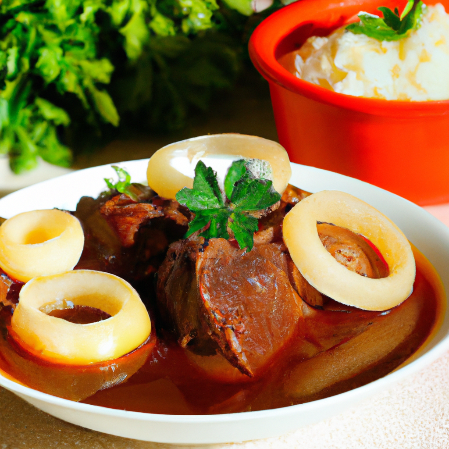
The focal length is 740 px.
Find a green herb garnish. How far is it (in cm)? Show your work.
Pixel: (228, 203)
Endpoints: (180, 203), (280, 198)
Size in the image = sqrt((280 - 180)**2 + (203 - 198)**2) = 100 px
Physical size ~ 3.8 cm
Depth = focal length * physical size / size in the image = 740 * 3.8 / 100 = 28.1 cm
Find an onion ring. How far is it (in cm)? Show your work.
Pixel: (214, 155)
Endpoints: (148, 168), (285, 151)
Size in the image = sqrt((285 - 148)**2 + (168 - 151)**2) = 138 px
Physical size ~ 6.2 cm
Depth = focal length * physical size / size in the image = 740 * 6.2 / 138 = 33.2 cm
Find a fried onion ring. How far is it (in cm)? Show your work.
Pixel: (76, 334)
Endpoints: (13, 315), (149, 319)
Size in the image = sqrt((149 - 13)**2 + (319 - 315)**2) = 136 px
Physical size ~ 4.9 cm
Depth = focal length * physical size / size in the image = 740 * 4.9 / 136 = 26.7 cm
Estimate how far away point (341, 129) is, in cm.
38.6
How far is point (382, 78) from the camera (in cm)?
38.7
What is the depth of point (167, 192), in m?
0.326
